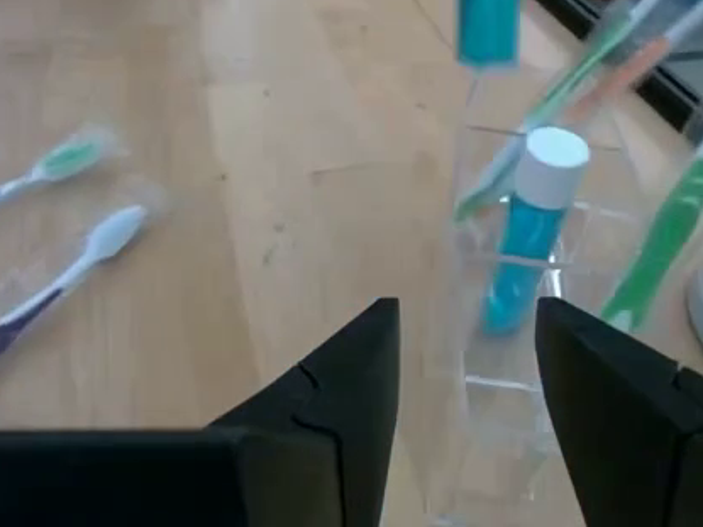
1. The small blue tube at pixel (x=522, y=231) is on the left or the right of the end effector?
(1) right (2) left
1
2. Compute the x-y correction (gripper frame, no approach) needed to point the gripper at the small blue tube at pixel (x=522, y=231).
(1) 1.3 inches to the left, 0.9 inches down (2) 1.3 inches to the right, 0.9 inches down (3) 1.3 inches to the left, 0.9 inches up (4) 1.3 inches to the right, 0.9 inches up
2
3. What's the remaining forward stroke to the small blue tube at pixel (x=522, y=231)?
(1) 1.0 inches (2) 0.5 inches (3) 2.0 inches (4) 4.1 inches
4
